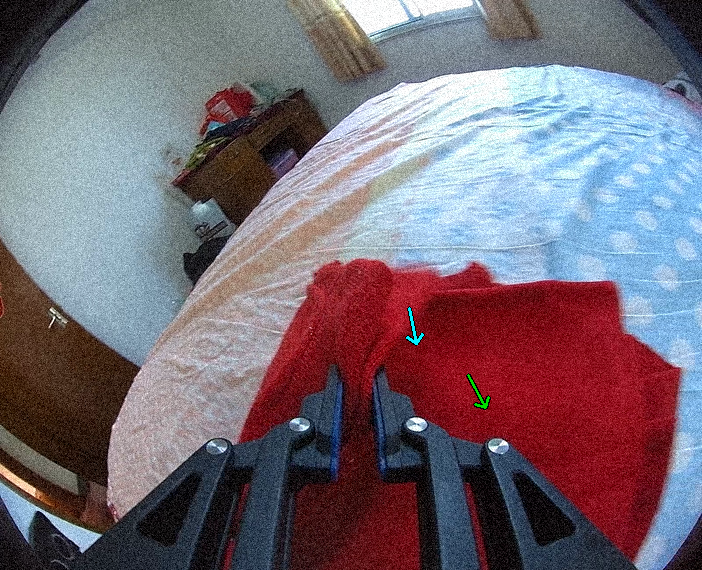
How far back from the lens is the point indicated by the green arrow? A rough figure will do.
13 cm
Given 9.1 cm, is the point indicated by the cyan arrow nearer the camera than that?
nope
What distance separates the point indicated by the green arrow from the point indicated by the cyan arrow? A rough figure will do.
7 cm
